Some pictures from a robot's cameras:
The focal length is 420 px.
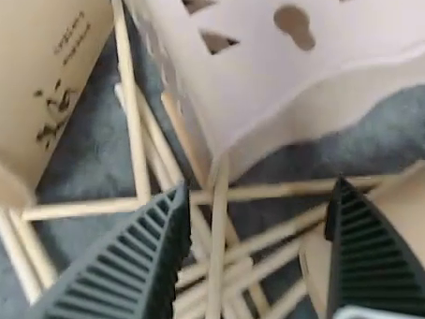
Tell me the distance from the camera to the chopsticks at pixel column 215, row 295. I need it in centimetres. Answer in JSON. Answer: {"value_cm": 16.3}
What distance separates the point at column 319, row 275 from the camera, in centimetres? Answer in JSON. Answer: {"value_cm": 15.8}
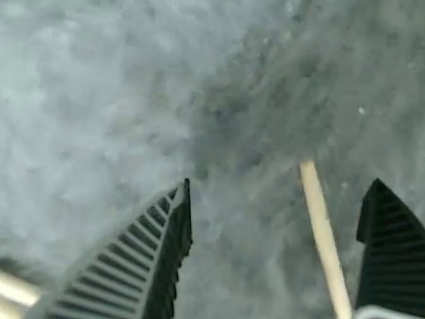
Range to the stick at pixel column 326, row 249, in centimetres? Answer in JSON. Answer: {"value_cm": 14.0}
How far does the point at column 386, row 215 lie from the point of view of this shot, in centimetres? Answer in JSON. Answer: {"value_cm": 10.7}
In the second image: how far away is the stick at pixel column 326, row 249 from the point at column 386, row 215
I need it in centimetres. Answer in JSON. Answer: {"value_cm": 3.8}
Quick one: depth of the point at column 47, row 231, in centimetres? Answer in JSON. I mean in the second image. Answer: {"value_cm": 13.4}
